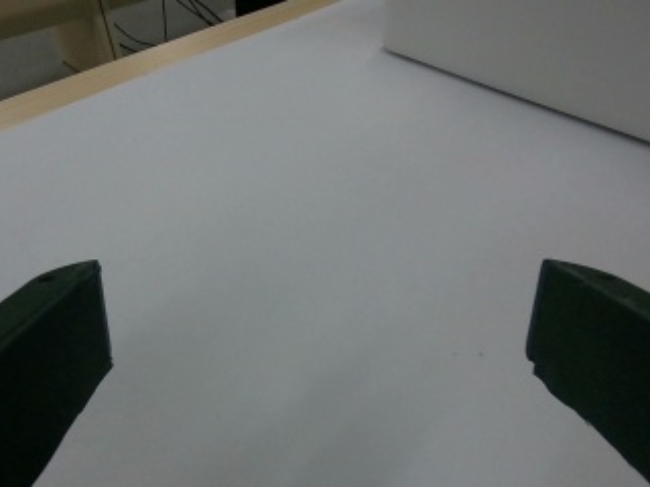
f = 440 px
- Which would the camera see as farther away: the point at (275, 352) or the point at (106, 23)?
- The point at (106, 23).
- Would the point at (212, 199) be farther from the viewpoint than the point at (474, 301)? Write 1 for yes and 0 for no.
- 1
- How far into the scene is the point at (214, 392), counting from the camera? Round it.
- 7 in.
- What's the z-distance of the point at (342, 122) from the camera? Round it.
- 14 in.
- Would you say the point at (230, 104) sits under 31 in away from the camera? Write 1 for yes and 0 for no.
- 1
